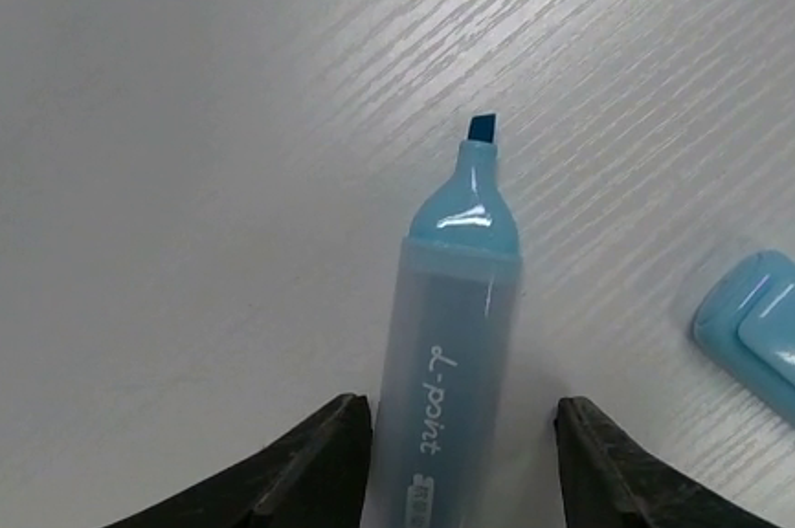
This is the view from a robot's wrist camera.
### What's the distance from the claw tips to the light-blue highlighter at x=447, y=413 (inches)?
Roughly 0.5 in.

